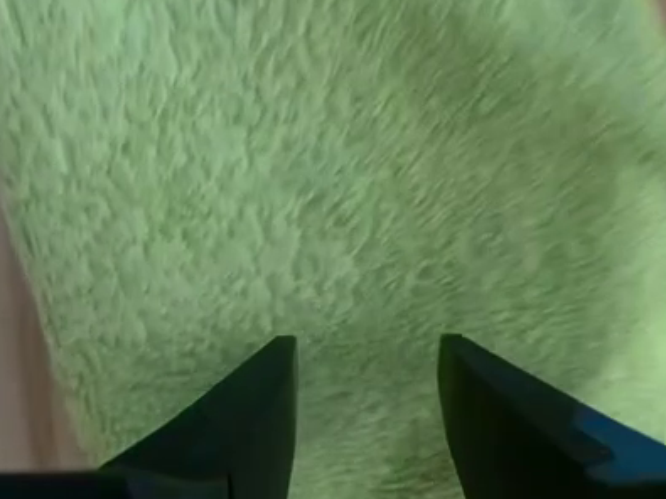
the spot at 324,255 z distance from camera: 12.3 cm
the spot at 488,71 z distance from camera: 12.7 cm
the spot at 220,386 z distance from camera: 8.0 cm
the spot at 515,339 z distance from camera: 12.1 cm
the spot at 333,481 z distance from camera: 11.9 cm
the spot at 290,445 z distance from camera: 9.1 cm
